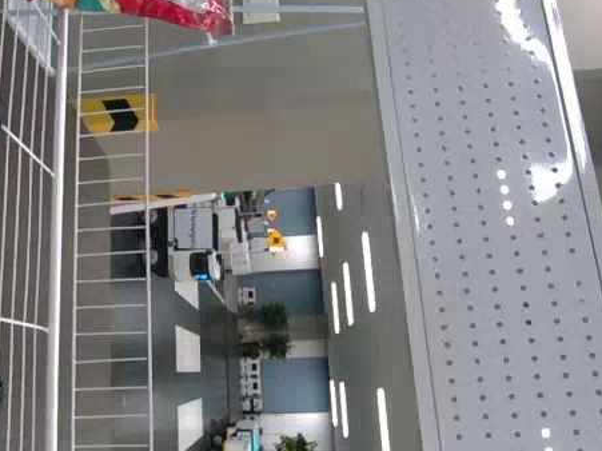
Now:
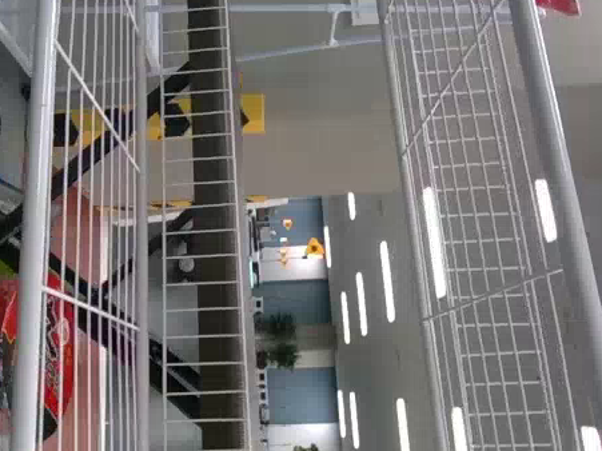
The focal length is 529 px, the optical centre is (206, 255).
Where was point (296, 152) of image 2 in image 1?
[284, 143]
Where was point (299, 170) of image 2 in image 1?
[287, 161]
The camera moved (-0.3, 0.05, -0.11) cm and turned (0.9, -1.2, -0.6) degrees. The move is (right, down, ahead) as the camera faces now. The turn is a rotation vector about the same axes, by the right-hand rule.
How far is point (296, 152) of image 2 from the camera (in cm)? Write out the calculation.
Match in image 1: (284, 143)
Lens distortion: small
Without the rotation = (284, 143) rotated by (-0.9, 1.2, 0.6) degrees = (296, 152)
Disparity in x = 296 - 296 = 0 px, too small to triangulate
Depth ≈ 189.5 cm
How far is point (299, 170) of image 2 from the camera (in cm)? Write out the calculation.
Match in image 1: (287, 161)
Lens distortion: small
Without the rotation = (287, 161) rotated by (-0.9, 1.2, 0.6) degrees = (299, 170)
Disparity in x = 299 - 299 = 0 px, too small to triangulate
Depth ≈ 203.7 cm
